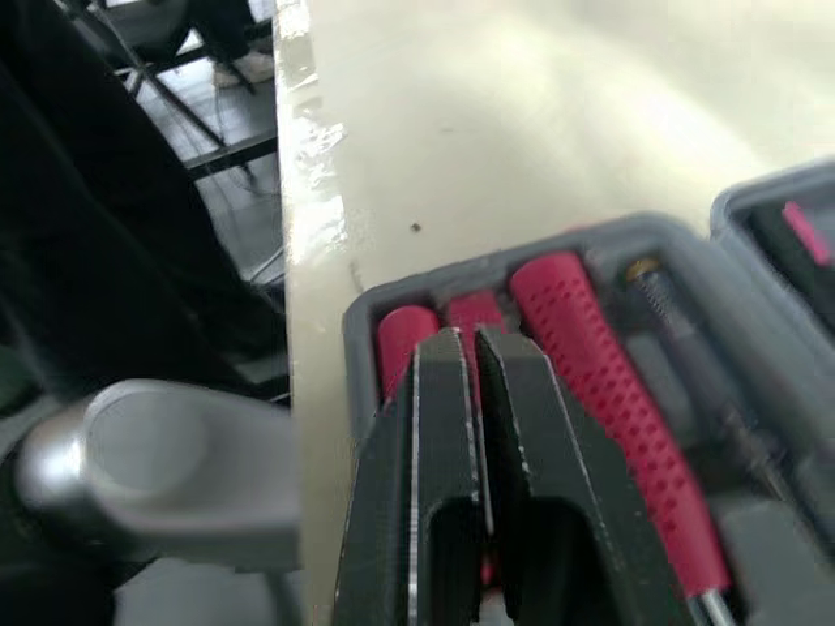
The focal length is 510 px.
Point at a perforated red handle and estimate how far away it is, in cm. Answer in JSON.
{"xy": [552, 290], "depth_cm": 15.6}
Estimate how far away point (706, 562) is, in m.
0.107
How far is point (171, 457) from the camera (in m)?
0.263
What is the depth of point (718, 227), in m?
0.160
